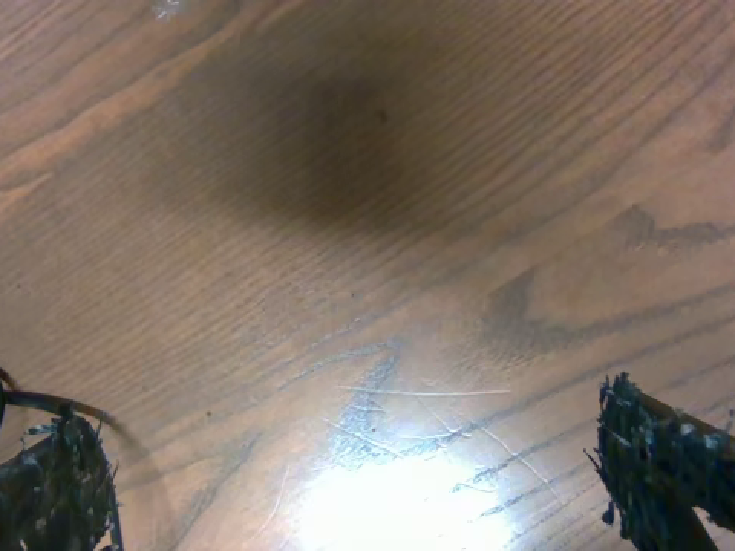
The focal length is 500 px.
<question>Estimate the distance from the camera to point 140,274. Report lengths in centimeters. Answer in a sentence.</question>
<answer>I'd estimate 25.4 cm.</answer>
<question>50 cm — is point 464,319 closer than that to the camera? Yes or no?</question>
<answer>Yes</answer>
<question>Work out how far point 408,83 is from the camera's viewpoint. Report lengths in centimeters. Answer in a sentence.</question>
<answer>That's 25.0 cm.</answer>
<question>Can you measure point 522,461 to point 408,83 (centimeters)? Tell me briefly.</question>
<answer>Around 19.0 cm, point to point.</answer>
<question>Please report the distance between the lens and point 522,461. Report lengths in centimeters. Answer in a sentence.</question>
<answer>The depth is 23.5 cm.</answer>
<question>For this image, determine the depth of point 401,91. Report lengths in centimeters. Tell me briefly.</question>
<answer>25.0 cm, roughly.</answer>
